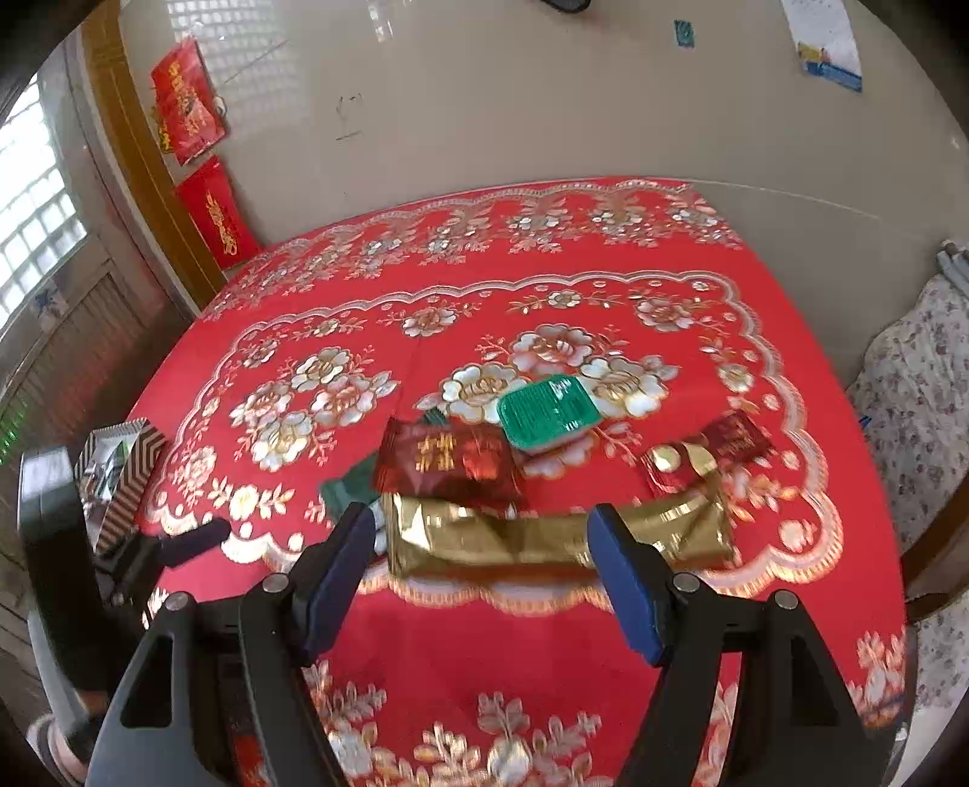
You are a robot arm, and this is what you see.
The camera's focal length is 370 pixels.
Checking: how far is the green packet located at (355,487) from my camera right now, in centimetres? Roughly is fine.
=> The depth is 21 cm.
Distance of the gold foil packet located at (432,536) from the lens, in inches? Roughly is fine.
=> It's roughly 7 in from the lens.
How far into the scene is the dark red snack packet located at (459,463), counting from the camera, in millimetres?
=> 185 mm or so.
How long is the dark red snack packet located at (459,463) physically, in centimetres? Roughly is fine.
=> 7 cm, roughly.
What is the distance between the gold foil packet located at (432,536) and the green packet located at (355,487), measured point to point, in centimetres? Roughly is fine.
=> Somewhere around 7 cm.
